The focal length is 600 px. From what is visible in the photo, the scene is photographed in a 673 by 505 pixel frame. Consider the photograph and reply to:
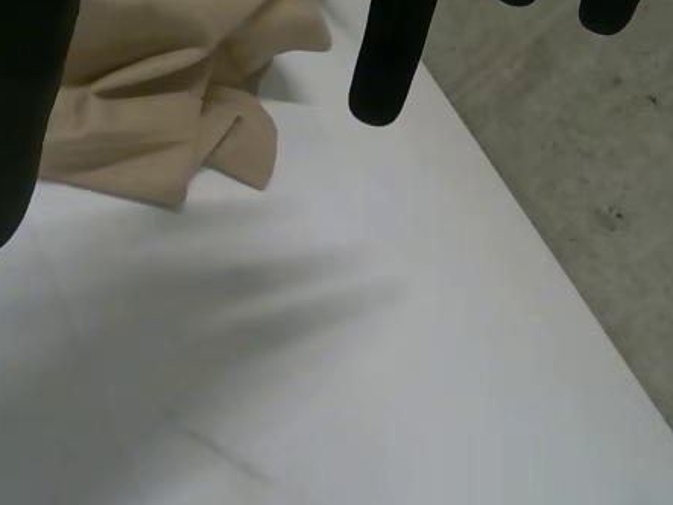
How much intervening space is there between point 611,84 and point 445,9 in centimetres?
21.2

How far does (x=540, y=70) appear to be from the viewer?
63.9cm

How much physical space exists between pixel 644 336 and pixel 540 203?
17.1 cm

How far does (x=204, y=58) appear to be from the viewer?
0.283m

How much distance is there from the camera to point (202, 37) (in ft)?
0.905

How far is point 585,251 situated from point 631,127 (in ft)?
0.445

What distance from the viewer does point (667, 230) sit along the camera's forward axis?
1.935ft

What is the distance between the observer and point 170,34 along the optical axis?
267 millimetres

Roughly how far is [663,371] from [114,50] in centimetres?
59.1

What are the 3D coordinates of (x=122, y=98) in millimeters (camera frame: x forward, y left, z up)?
(264, 97, 70)

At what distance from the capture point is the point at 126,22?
252 millimetres

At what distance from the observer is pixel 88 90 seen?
254mm

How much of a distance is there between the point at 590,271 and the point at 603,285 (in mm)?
19

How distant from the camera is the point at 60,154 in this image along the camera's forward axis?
0.776 ft

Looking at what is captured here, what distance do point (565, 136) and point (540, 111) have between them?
0.039m

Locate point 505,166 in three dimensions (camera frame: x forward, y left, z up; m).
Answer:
(0.676, -0.191, 0.098)

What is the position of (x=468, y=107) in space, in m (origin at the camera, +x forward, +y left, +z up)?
(0.693, -0.155, 0.171)

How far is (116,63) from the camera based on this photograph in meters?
0.263
